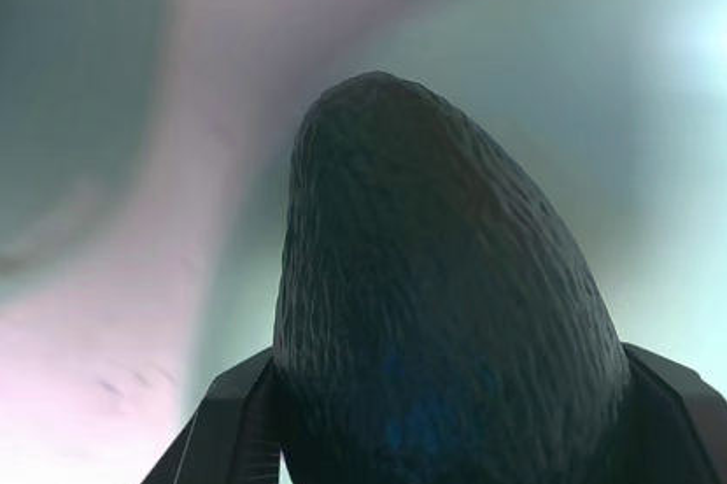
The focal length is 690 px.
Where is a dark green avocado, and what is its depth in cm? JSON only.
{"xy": [452, 372], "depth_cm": 9.3}
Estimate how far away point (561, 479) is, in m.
0.096
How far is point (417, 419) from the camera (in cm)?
9.5
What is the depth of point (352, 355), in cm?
9.8
